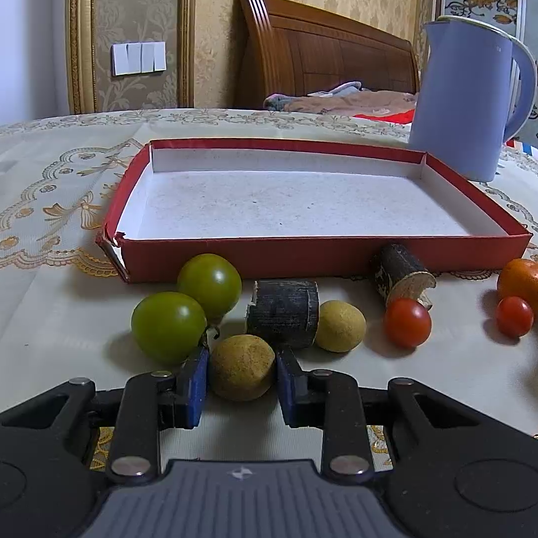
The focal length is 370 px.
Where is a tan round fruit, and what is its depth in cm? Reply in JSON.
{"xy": [242, 367], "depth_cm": 13.5}
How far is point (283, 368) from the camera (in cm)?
12.4
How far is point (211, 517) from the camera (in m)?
0.048
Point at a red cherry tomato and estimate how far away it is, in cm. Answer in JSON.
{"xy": [407, 322], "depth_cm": 17.9}
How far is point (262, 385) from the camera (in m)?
0.137
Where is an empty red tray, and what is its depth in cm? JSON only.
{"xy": [324, 257], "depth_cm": 22.0}
